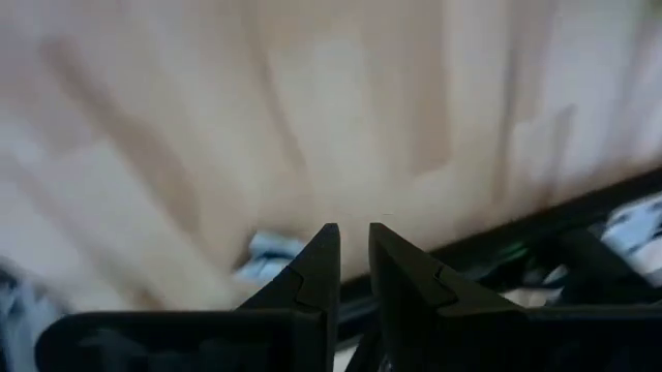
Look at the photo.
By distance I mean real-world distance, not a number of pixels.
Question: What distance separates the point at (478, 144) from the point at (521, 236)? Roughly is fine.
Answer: 99 mm

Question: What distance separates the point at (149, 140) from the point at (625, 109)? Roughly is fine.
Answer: 298 mm

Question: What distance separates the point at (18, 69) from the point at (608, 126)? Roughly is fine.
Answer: 337 mm

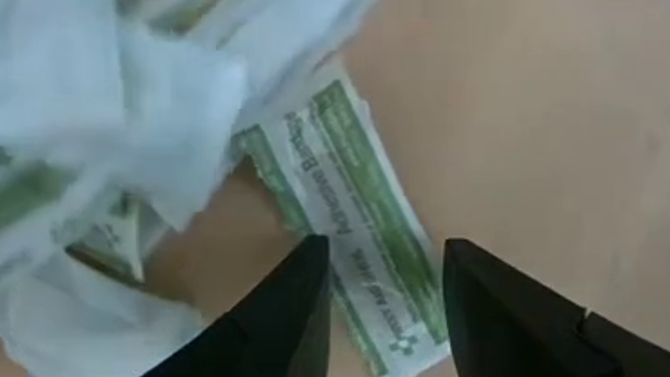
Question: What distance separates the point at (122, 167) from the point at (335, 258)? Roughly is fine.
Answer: 39 mm

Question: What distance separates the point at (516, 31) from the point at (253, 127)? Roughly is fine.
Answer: 52 mm

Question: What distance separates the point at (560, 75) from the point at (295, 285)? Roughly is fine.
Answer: 65 mm

